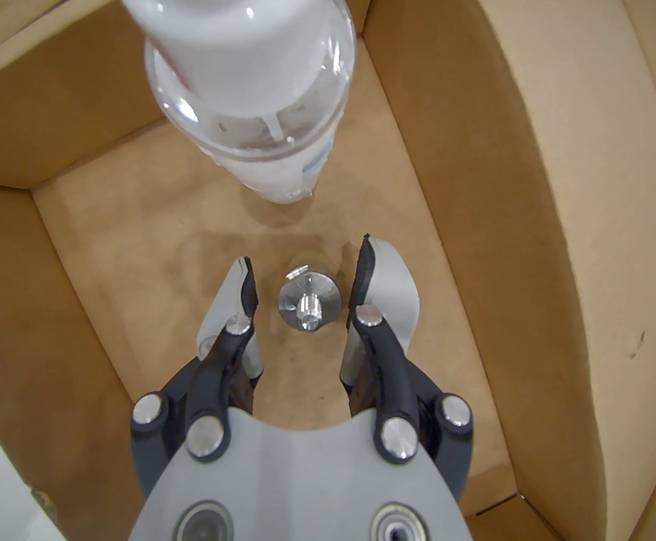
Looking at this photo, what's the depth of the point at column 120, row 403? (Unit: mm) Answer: around 140 mm
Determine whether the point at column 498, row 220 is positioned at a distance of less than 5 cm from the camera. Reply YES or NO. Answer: NO
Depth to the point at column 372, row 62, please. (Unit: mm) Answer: around 130 mm
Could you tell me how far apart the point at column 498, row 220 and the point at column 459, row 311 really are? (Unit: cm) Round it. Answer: around 7 cm
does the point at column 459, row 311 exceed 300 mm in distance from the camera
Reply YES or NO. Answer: NO
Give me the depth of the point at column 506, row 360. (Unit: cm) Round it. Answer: around 14 cm
